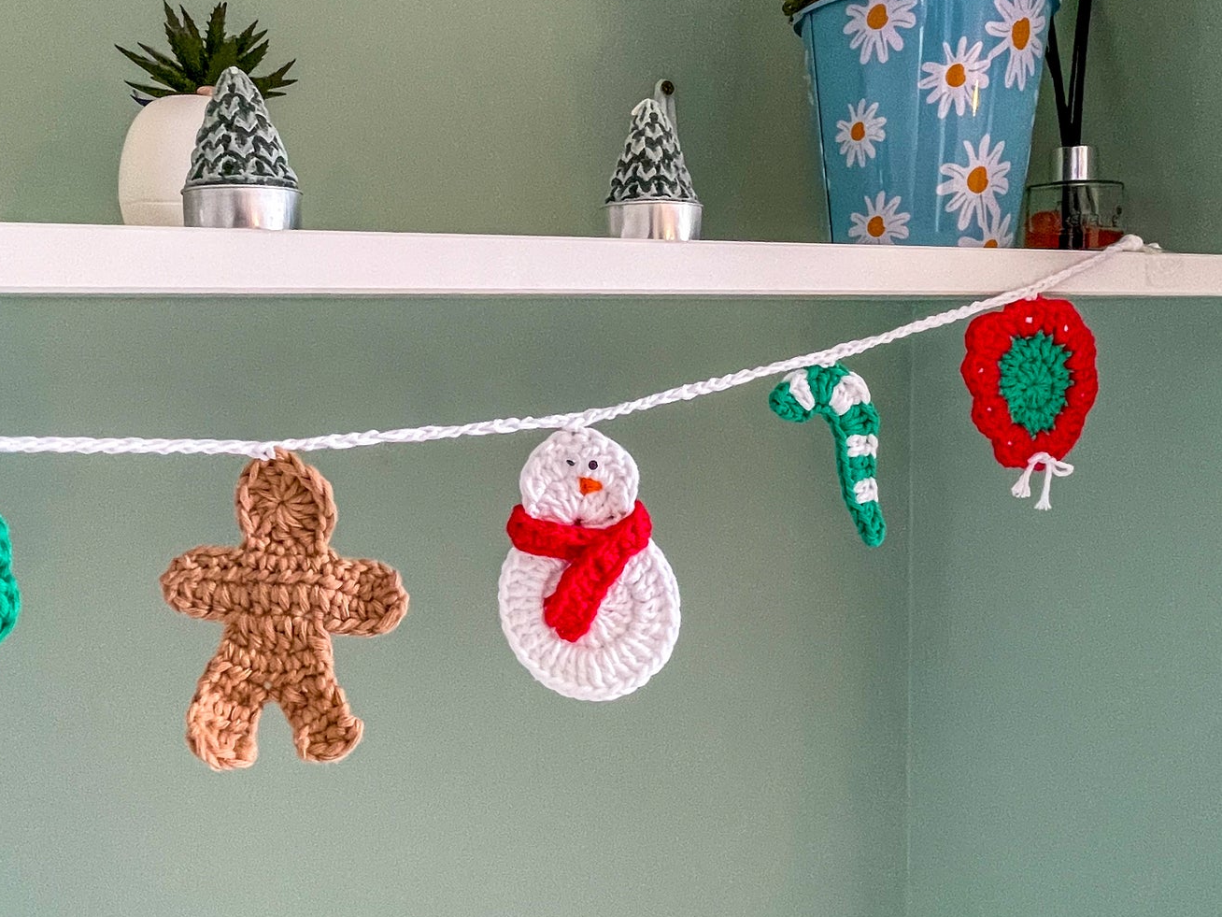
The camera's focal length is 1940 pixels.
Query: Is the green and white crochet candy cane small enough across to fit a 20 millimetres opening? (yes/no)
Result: No
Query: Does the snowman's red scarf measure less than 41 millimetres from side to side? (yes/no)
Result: No
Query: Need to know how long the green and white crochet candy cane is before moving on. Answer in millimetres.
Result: Around 90 millimetres
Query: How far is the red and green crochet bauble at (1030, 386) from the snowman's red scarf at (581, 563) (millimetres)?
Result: Around 254 millimetres
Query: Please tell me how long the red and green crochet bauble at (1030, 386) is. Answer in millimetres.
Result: Around 101 millimetres
